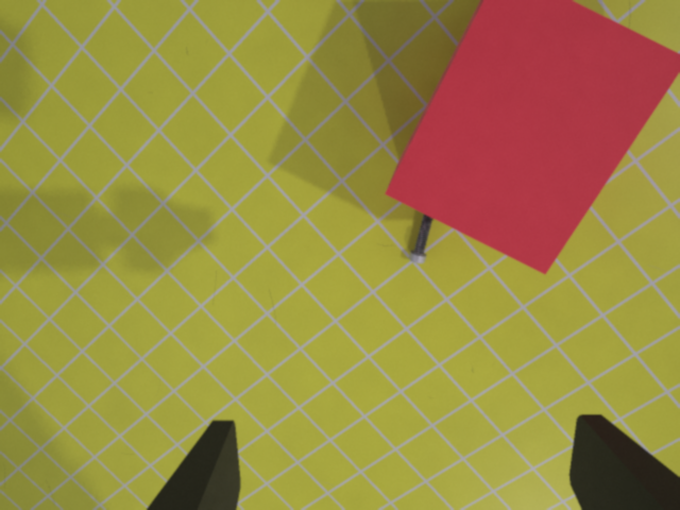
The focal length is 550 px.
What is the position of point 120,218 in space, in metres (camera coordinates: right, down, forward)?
(-0.112, -0.019, 0.282)

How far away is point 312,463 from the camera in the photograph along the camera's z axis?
0.31m

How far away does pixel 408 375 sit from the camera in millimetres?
283

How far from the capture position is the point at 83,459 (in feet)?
1.10

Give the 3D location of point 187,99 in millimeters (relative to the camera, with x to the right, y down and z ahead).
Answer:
(-71, -72, 257)

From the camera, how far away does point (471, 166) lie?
172 mm

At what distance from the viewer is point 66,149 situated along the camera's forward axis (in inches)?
10.82

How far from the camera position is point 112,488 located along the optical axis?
339mm

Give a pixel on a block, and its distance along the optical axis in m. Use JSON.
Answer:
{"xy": [530, 123], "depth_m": 0.165}

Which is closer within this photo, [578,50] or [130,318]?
[578,50]

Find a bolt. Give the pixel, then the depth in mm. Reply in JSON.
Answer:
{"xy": [421, 241], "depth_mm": 254}

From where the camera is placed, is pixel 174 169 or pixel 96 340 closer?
pixel 174 169

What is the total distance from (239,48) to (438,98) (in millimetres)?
118

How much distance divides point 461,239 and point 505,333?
0.170 feet

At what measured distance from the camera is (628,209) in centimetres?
24.1

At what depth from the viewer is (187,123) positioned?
261mm

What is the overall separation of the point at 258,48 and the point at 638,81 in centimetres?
15.5

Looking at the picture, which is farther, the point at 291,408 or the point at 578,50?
the point at 291,408

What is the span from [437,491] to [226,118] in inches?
8.83
